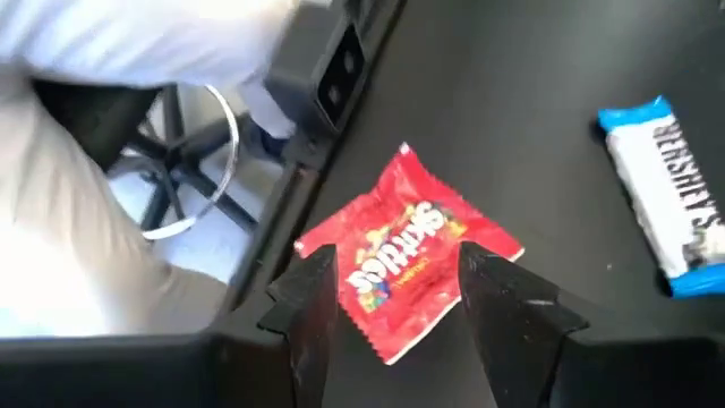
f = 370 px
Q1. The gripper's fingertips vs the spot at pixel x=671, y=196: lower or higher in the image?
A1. lower

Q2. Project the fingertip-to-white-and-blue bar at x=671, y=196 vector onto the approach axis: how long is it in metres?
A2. 0.066 meters

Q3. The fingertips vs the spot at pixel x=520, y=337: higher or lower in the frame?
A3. higher

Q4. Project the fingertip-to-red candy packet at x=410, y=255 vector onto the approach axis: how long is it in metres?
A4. 0.059 meters

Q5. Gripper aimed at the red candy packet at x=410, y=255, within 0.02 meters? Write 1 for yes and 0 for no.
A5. 0

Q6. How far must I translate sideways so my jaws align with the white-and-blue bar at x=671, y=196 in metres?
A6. right by 0.134 meters

